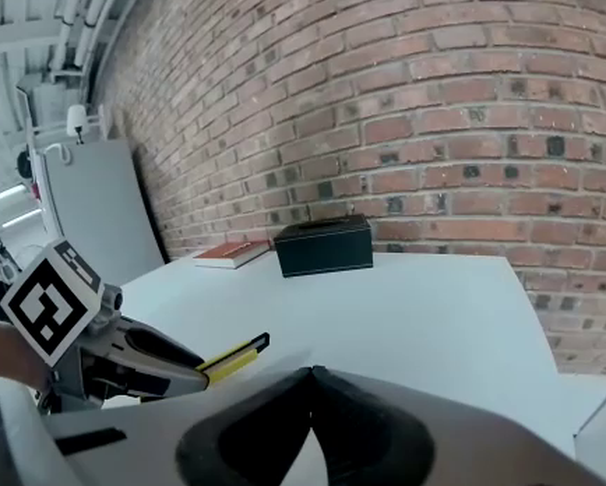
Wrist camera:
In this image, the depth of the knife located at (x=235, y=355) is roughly 206 mm.
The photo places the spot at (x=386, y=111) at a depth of 402 mm.
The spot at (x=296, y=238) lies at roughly 431 mm from the camera.
